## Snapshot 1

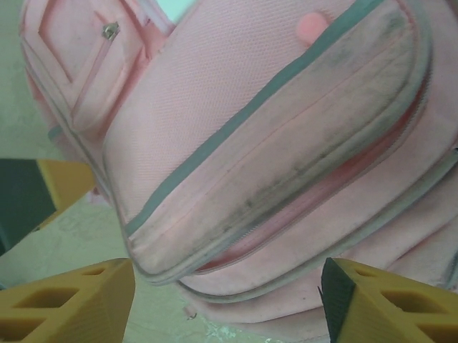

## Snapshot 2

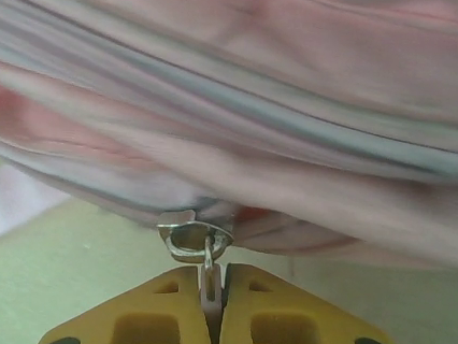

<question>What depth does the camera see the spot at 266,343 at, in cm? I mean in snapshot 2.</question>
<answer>7.5 centimeters</answer>
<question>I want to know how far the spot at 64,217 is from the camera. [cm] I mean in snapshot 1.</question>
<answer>39.0 centimeters</answer>
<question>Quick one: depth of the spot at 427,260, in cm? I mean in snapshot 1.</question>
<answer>14.2 centimeters</answer>
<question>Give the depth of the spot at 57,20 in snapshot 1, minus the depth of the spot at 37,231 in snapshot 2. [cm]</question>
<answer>10.0 centimeters</answer>
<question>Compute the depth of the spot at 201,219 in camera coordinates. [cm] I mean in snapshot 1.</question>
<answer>16.9 centimeters</answer>
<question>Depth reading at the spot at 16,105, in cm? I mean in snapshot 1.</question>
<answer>46.1 centimeters</answer>
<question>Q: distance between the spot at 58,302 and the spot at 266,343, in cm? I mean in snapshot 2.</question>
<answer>10.6 centimeters</answer>
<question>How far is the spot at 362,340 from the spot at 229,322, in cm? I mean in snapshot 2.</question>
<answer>2.0 centimeters</answer>
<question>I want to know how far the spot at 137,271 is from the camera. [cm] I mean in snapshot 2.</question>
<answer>14.8 centimeters</answer>
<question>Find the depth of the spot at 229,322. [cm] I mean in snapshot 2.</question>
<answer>7.0 centimeters</answer>
